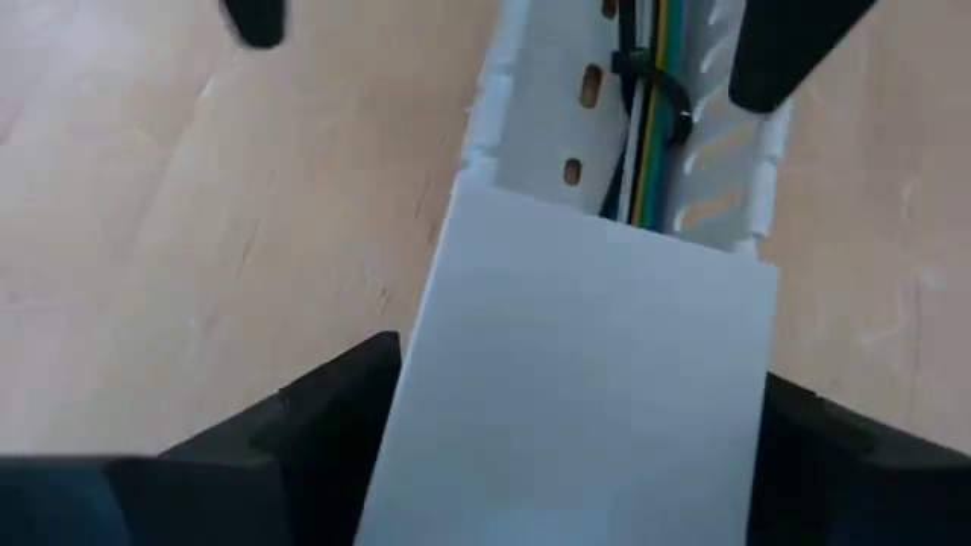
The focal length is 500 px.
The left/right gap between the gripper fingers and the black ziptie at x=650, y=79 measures 0.032 m to the right.
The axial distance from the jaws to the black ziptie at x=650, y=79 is 0.041 m.
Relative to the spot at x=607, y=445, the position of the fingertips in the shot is higher.
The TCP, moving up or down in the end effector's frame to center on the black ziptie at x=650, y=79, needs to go 0.058 m up.
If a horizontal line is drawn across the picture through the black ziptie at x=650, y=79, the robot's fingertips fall below it.
